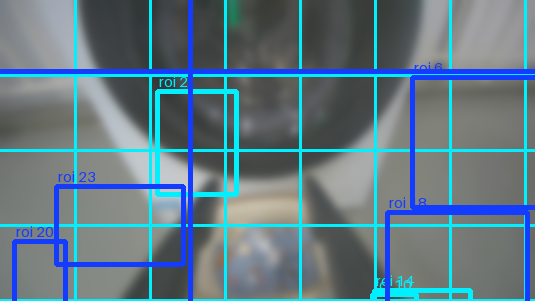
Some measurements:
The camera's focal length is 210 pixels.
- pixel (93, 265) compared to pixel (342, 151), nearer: pixel (342, 151)
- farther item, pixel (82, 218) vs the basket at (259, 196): pixel (82, 218)
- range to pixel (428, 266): 48.0 centimeters
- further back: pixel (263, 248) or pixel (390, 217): pixel (390, 217)
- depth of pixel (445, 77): 125.1 centimeters
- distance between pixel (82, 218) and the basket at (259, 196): 58.6 centimeters
